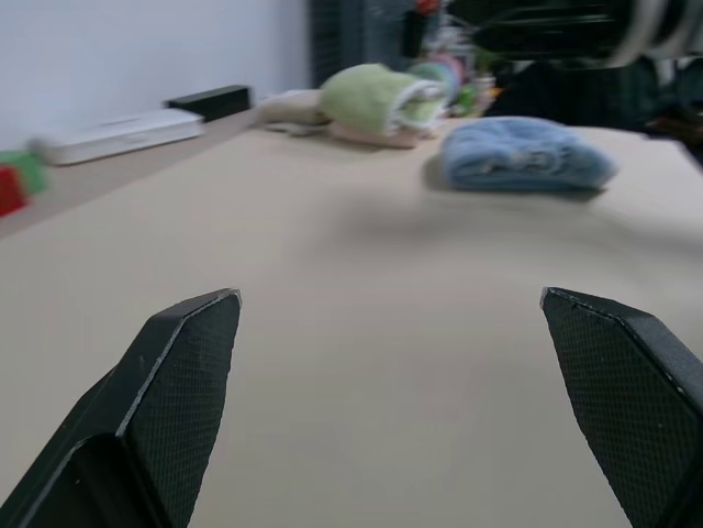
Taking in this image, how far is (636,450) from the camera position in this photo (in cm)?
6.7

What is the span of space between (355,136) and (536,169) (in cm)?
24.8

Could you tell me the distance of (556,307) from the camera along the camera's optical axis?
0.096 m

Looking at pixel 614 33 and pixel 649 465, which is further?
pixel 614 33

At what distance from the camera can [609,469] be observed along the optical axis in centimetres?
7.5

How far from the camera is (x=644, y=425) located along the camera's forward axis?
0.215ft

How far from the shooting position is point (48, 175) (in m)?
0.488

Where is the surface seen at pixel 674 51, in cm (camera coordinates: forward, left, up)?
(24.6, -18.7, 12.5)

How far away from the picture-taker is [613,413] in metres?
0.073

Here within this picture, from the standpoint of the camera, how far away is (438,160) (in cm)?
51.2

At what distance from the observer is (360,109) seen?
53.5 cm

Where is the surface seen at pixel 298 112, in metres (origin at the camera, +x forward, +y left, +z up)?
(0.612, 0.076, 0.218)

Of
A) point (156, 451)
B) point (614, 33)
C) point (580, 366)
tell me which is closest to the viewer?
point (156, 451)

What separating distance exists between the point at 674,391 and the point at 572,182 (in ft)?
1.307

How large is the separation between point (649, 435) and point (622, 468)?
1.1 cm

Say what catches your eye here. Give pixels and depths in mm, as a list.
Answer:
- towel [525, 155]: 402 mm

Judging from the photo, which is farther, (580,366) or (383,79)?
(383,79)
